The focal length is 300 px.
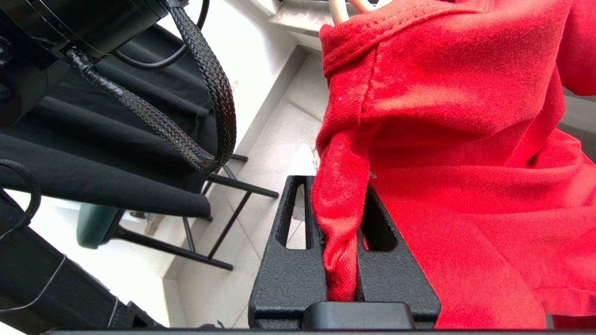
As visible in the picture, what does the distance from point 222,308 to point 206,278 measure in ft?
0.784

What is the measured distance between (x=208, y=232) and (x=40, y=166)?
1272mm

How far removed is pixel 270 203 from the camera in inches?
53.32

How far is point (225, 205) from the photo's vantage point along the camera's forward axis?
1607 mm

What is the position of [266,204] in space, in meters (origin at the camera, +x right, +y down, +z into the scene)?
(-0.150, 0.160, 1.375)

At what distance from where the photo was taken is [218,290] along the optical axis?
4.652 feet

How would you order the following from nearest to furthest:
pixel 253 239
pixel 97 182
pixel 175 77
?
pixel 97 182
pixel 175 77
pixel 253 239

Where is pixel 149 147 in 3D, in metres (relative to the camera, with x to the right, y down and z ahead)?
(-0.267, -0.040, 0.532)

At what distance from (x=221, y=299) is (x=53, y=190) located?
1.103 m

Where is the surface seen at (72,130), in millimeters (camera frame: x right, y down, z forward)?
(-358, -61, 469)

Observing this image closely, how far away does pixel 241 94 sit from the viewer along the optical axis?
59.42 inches

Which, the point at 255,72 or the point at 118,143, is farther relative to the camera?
the point at 255,72

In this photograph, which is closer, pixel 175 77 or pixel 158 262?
pixel 175 77

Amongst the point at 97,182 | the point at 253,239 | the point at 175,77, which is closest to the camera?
the point at 97,182

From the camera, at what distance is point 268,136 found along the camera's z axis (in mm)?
1557

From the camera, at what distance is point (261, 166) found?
1.508m

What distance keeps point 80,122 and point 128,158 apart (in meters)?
0.095

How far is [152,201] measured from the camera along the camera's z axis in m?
0.512

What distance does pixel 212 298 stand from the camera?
1.425 meters

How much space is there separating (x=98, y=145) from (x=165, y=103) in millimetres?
148

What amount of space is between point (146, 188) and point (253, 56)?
113.2cm

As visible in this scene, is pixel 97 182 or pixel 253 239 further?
pixel 253 239

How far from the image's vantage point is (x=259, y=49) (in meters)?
1.478
